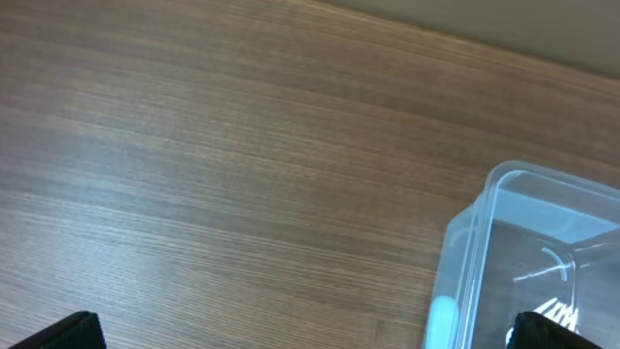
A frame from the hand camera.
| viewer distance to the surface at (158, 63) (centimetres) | 40.2 |
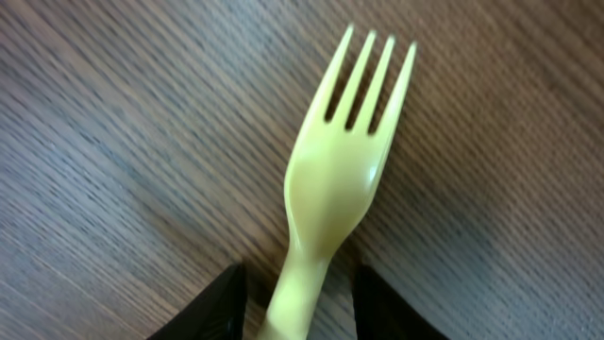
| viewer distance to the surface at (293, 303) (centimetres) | 9.1 |
